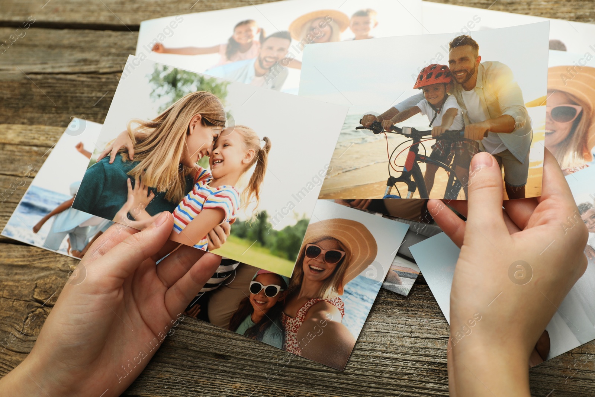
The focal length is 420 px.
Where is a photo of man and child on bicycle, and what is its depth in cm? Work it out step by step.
Location: (436, 114)
Edges: (344, 127), (544, 96)
Size in the image = sqrt((544 - 344)**2 + (127 - 96)**2) = 202 px
Physical size ~ 12.6 cm
Depth = focal length * physical size / size in the image = 420 * 12.6 / 202 = 26.2 cm
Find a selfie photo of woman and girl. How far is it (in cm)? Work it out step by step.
Location: (313, 287)
Edges: (236, 332), (406, 230)
Size in the image = sqrt((406 - 236)**2 + (332 - 230)**2) = 198 px
Physical size ~ 13.3 cm
Depth = focal length * physical size / size in the image = 420 * 13.3 / 198 = 28.2 cm
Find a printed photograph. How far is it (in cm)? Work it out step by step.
Location: (211, 162)
Edges: (99, 141), (320, 184)
Size in the image = sqrt((320 - 99)**2 + (184 - 141)**2) = 225 px
Physical size ~ 14.3 cm
Depth = focal length * physical size / size in the image = 420 * 14.3 / 225 = 26.7 cm
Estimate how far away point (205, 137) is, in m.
0.268
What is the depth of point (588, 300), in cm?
25.8
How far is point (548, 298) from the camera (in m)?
0.233
